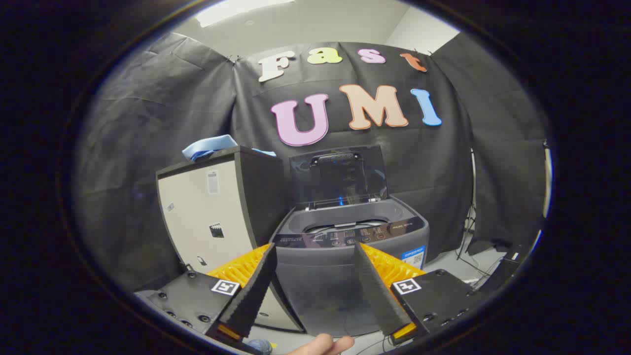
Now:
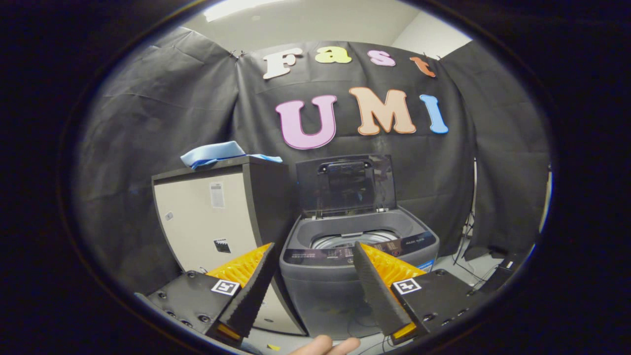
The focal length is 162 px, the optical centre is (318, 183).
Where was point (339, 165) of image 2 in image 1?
[330, 157]
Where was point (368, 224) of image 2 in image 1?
[360, 214]
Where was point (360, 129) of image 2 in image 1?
[351, 124]
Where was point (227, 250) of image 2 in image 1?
[221, 235]
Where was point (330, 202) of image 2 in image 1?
[323, 193]
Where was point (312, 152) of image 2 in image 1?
[306, 148]
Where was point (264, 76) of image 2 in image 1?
[259, 79]
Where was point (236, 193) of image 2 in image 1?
[229, 180]
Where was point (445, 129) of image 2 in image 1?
[439, 121]
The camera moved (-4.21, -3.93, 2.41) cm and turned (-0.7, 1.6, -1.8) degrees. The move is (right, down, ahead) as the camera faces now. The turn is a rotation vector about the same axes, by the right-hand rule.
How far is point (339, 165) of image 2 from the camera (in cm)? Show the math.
Match in image 1: (330, 157)
Lens distortion: small
With the camera's turn undone = (330, 157) rotated by (0.7, -1.6, 1.8) degrees = (326, 155)
Parallax in x = 326 - 339 = -13 px
Pixels from centre = 326 - 318 = 8 px
Depth = (focal length * move right - pixels from centre * move ahead) / parallax = (162 * (-4.21) - 8 * 2.41) / (-13) = (-682.02 - 19.28) / (-13) = -701.3 / (-13) = 53.9 cm
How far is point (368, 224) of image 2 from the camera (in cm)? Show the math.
Match in image 1: (360, 214)
Lens distortion: too large to triangulate
Depth by eye ≈ 52.0 cm
